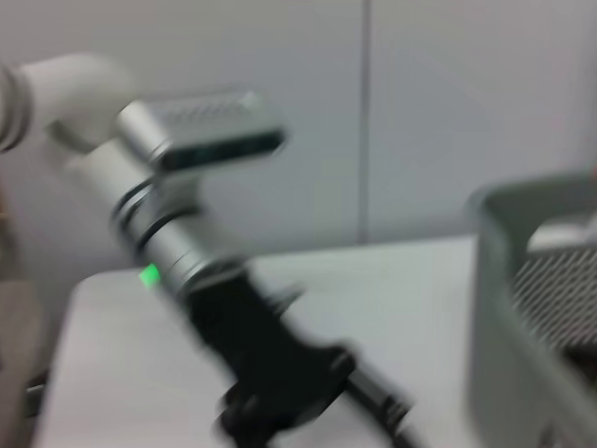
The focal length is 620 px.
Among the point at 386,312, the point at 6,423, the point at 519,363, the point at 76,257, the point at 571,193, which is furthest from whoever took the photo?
the point at 6,423

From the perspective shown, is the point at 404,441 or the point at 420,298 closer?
the point at 404,441

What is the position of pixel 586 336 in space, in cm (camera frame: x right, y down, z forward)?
(23.3, 9.1, 50.9)

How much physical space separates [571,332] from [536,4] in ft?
1.069

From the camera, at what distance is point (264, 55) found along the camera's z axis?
0.613 metres

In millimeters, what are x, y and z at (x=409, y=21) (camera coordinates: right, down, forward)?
(108, -197, 615)

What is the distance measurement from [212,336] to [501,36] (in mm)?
450

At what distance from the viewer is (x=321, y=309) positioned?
611mm

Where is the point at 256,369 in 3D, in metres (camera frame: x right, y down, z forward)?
(-0.024, 0.083, 0.355)

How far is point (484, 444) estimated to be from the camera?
442 millimetres

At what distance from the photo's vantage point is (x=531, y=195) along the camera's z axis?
1.412 feet

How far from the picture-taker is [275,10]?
59.2 centimetres

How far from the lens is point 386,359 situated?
0.546 meters

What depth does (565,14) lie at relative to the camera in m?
0.635

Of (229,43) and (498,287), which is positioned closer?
(498,287)

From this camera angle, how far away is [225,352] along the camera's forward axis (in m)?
0.362

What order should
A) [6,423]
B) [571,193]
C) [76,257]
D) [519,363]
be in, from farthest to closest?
[6,423] → [76,257] → [571,193] → [519,363]

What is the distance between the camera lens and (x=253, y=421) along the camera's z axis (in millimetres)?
340

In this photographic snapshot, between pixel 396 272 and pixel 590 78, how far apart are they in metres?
0.292

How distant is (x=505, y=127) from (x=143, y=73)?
15.32 inches

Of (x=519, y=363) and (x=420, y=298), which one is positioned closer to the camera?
(x=519, y=363)

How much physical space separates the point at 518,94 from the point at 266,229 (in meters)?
0.311

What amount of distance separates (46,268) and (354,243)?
0.357 metres
